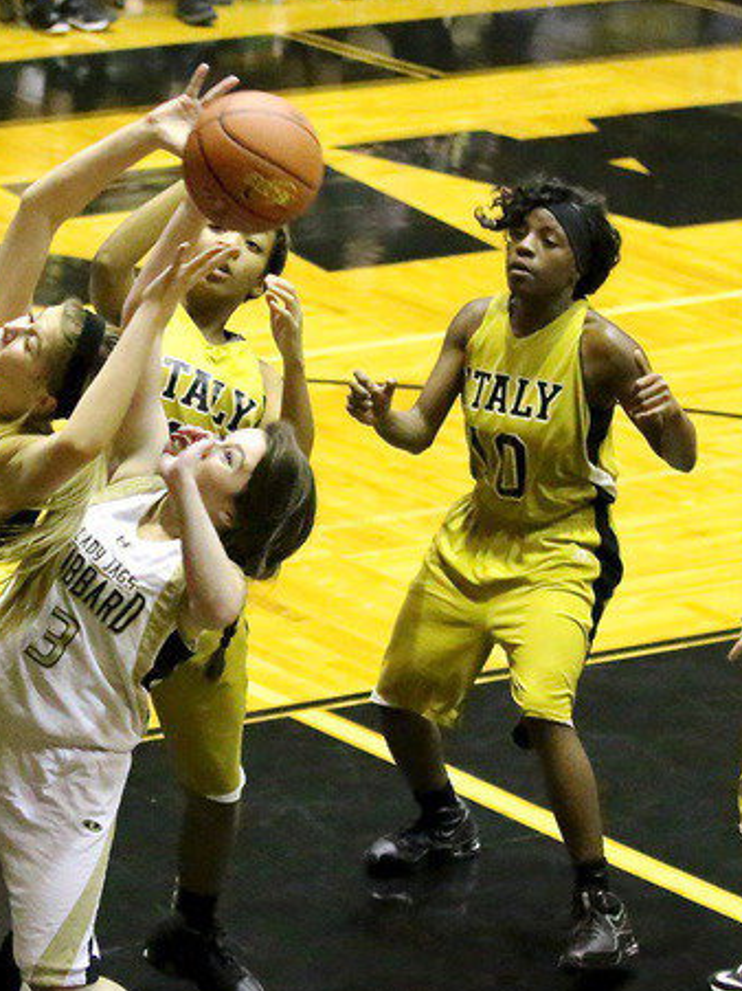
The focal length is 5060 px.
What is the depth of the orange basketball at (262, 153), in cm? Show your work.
Edges: (182, 161), (325, 161)
True size: about 27.8 cm
Size in the image = 325 - 182 = 143 px
Distance = focal length * true size / size in the image = 5060 * 27.8 / 143 = 983.7 cm
